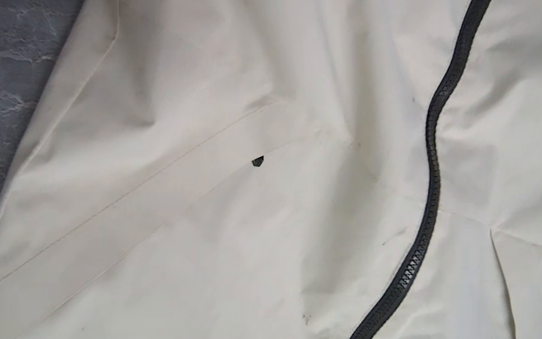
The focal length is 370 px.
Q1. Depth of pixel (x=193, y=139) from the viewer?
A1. 20 centimeters.

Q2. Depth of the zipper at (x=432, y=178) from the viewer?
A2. 24 centimeters.

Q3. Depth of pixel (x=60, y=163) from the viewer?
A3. 18 centimeters.

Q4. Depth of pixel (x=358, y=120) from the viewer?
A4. 23 centimeters.

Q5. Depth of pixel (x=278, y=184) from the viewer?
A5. 22 centimeters.

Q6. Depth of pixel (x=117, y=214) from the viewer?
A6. 19 centimeters.

